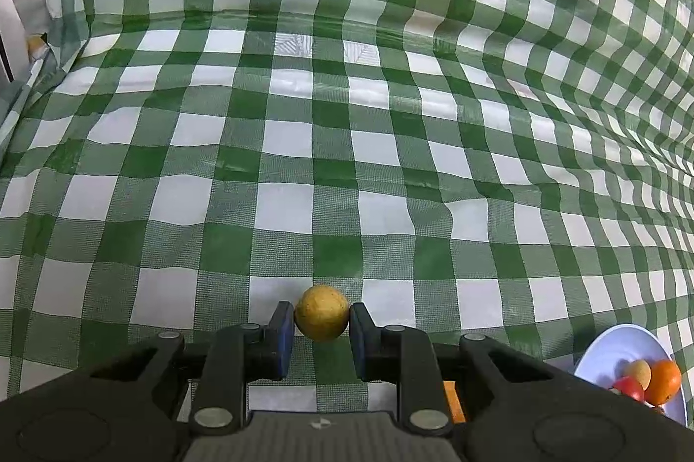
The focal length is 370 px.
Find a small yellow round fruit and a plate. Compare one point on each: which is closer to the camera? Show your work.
Small yellow round fruit: pixel (323, 308), depth ≈ 13.9 cm
Plate: pixel (619, 346), depth ≈ 19.4 cm
Depths: 13.9 < 19.4
Closer: small yellow round fruit
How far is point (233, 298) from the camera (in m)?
0.178
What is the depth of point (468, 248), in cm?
22.4
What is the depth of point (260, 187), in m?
0.213
